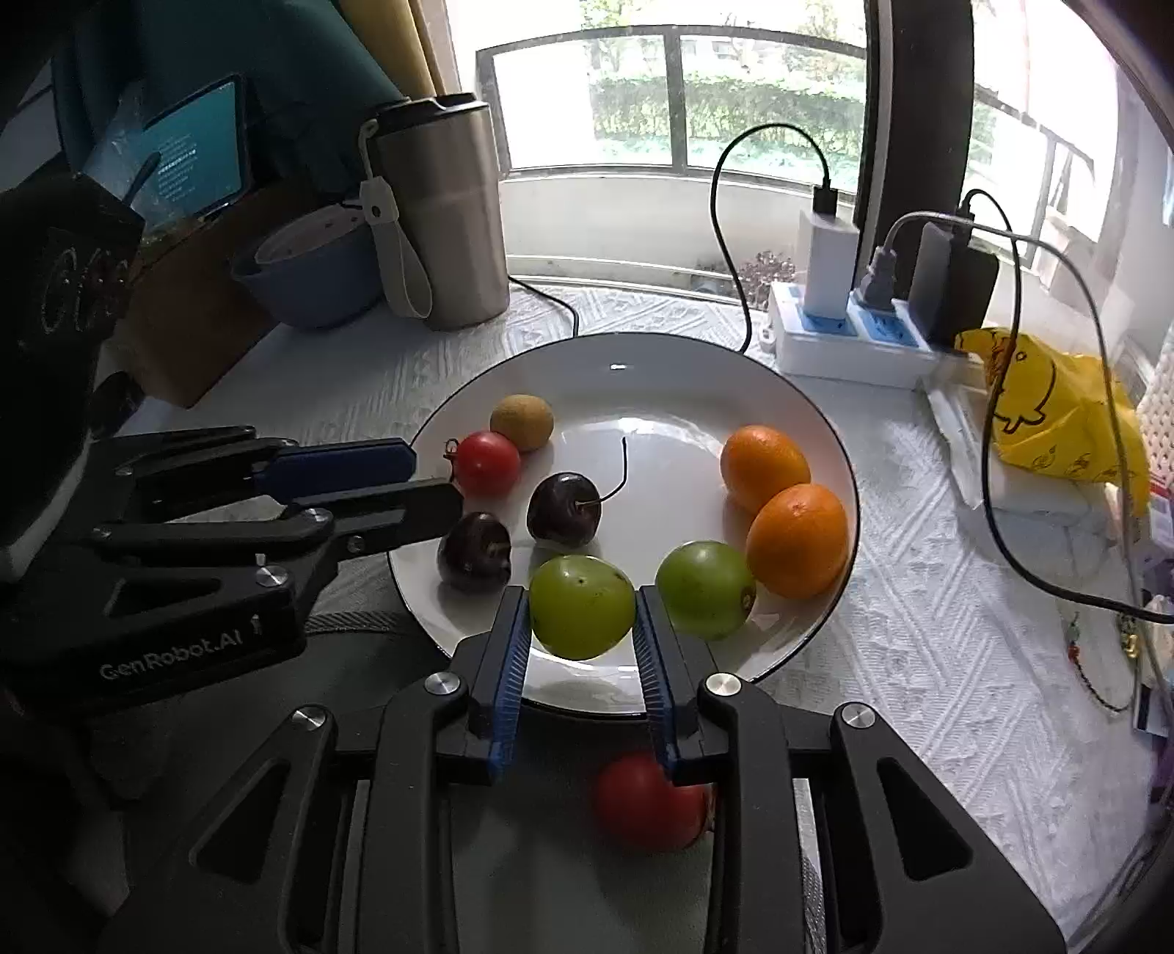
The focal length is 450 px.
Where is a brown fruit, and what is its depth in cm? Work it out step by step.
Location: (522, 420)
Opposite edges: (499, 401), (549, 439)
Size in the image = √((549 - 499)² + (439 - 401)²) = 63 px
Physical size ≈ 2.7 cm
Depth = focal length · physical size / size in the image = 450 · 2.7 / 63 = 19.3 cm
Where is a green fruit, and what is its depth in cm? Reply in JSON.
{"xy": [582, 615], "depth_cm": 10.7}
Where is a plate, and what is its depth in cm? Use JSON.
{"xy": [661, 368], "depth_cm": 21.0}
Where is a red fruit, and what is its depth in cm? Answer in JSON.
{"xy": [646, 804], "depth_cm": 8.9}
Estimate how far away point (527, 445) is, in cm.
19.2
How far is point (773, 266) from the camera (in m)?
1.30
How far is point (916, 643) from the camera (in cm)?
12.6
